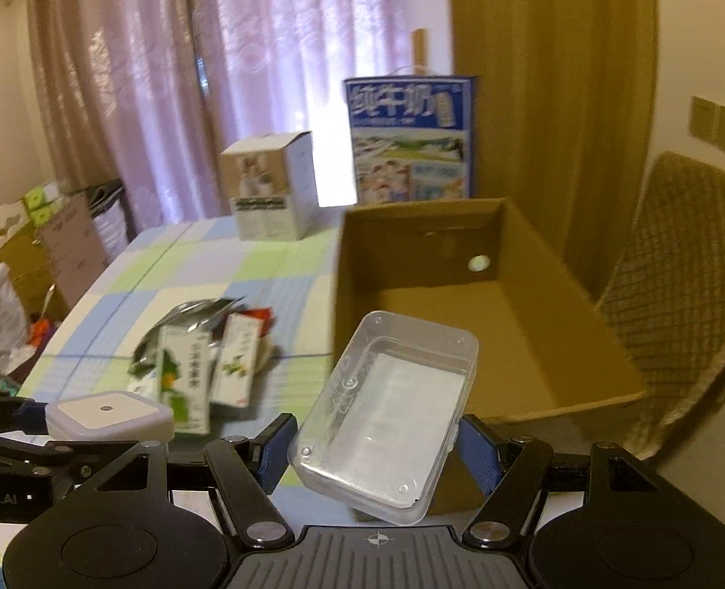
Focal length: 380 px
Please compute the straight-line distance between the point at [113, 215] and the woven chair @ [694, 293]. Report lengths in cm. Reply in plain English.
The woven chair @ [694, 293] lies at a distance from the point at [113, 215] of about 191.1 centimeters.
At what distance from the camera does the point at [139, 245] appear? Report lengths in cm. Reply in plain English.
The point at [139, 245] appears at a camera distance of 75.6 centimeters.
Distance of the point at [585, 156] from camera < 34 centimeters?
No
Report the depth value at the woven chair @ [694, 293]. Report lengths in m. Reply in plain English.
The woven chair @ [694, 293] sits 0.498 meters from the camera.
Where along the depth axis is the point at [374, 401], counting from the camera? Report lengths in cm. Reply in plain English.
The range from the camera to the point at [374, 401] is 14.3 centimeters.
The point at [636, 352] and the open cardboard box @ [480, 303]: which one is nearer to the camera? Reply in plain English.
Of the point at [636, 352] and the open cardboard box @ [480, 303], the shallower in depth is the open cardboard box @ [480, 303].
